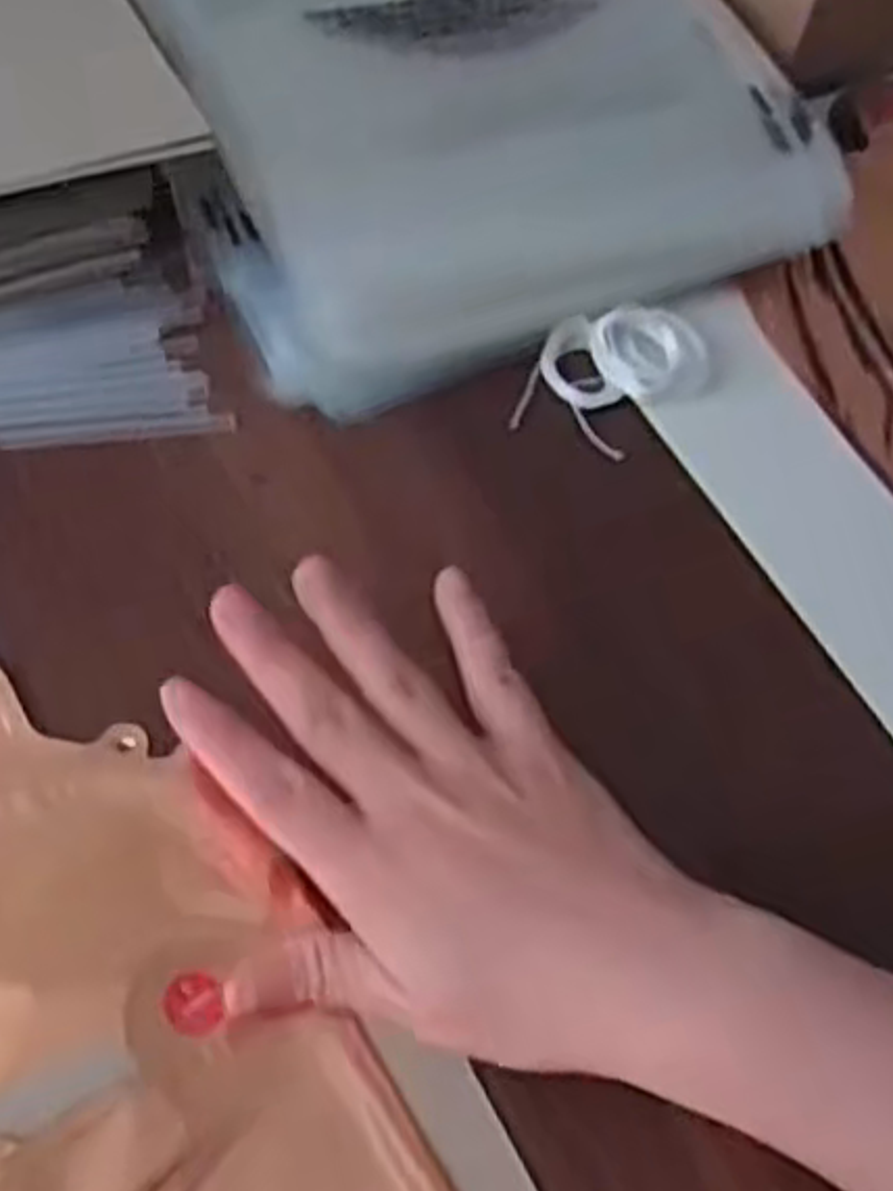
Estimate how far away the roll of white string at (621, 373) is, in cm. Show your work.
Edge pixels: (525, 383), (707, 383)
True span ≈ 6.3 cm
Apparent span = 707 − 525 = 182 px
Focal length ≈ 1310 px
Distance = focal length × true span ÷ apparent span = 1310 × 6.3 ÷ 182 = 45.3 cm
